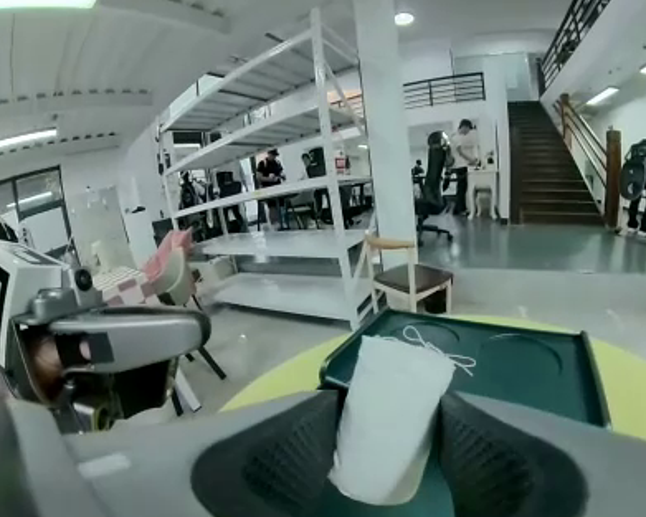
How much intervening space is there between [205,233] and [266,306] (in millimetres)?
2224

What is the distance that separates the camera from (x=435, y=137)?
2193 mm

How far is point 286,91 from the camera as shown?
79.55 inches

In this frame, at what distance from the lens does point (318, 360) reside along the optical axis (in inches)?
14.78

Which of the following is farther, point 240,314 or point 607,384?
point 240,314

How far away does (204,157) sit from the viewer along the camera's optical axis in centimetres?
205.9

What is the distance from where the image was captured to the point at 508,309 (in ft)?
4.857

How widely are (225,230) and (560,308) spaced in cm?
342.8

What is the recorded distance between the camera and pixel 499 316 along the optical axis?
144.6 centimetres

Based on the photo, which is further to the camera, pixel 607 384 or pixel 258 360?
pixel 258 360

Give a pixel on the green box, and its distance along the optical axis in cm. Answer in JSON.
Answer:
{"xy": [513, 359], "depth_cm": 17.6}

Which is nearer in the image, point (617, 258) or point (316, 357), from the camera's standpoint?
point (316, 357)

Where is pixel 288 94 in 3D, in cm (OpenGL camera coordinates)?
(-36.3, 143.6, -206.9)

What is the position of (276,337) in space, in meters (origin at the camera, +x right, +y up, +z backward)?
(-0.361, -0.589, -1.875)

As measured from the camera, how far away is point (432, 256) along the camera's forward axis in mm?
2014

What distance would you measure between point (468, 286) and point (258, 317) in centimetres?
179.3

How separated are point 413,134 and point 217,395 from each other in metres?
6.922

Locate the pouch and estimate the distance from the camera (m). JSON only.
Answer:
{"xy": [390, 415], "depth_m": 0.077}

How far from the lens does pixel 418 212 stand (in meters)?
2.522
